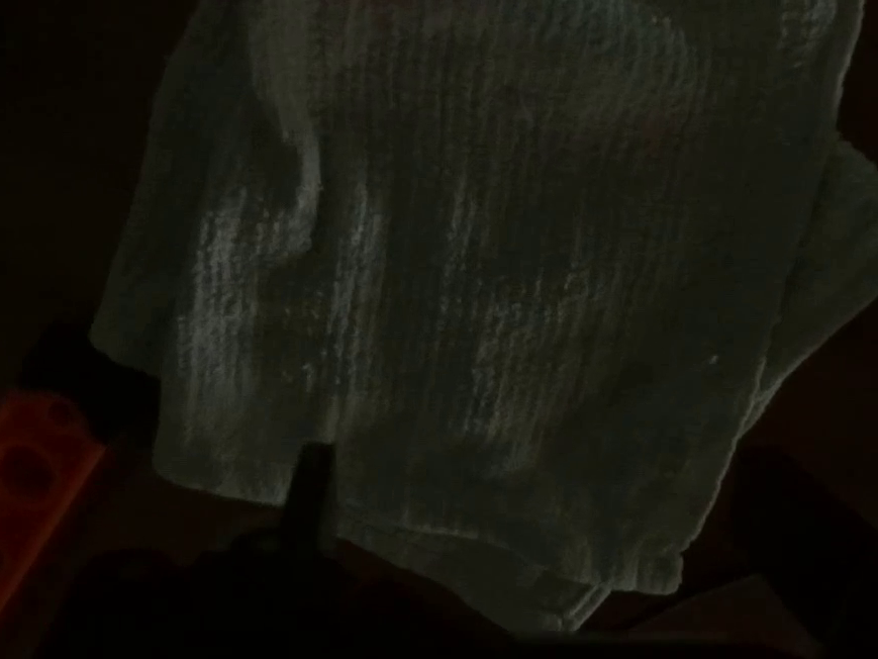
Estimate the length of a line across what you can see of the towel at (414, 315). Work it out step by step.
True span ≈ 25.0 cm
Endpoints: (97, 315), (852, 315)
Span in the image = 852 − 97 = 755 px
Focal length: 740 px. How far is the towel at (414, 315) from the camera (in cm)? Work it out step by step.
Depth = focal length × true span ÷ span in the image = 740 × 25.0 ÷ 755 = 24.5 cm
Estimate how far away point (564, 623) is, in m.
0.29
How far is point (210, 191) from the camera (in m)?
0.24
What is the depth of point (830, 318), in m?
0.23
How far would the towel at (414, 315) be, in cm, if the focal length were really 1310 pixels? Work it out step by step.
Depth = focal length × true span ÷ span in the image = 1310 × 25.0 ÷ 755 = 43.4 cm
